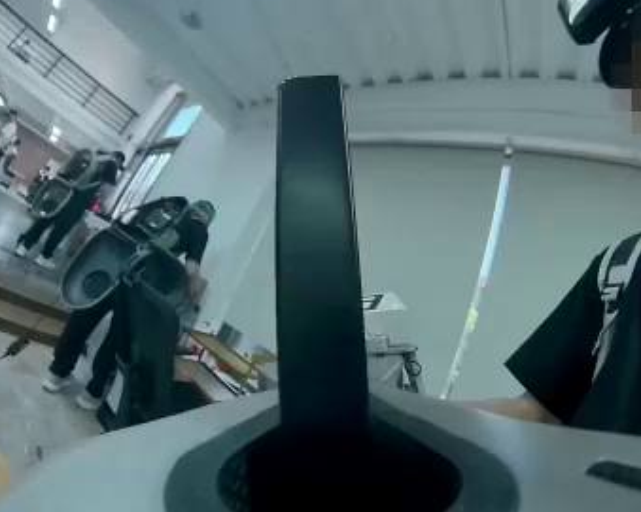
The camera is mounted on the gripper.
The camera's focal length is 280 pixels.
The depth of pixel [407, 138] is 1970 millimetres.
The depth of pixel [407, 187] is 1924 millimetres.
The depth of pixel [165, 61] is 2308 millimetres.
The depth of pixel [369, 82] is 2034 millimetres.
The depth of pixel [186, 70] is 2481 millimetres.
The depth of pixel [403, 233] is 1835 millimetres.
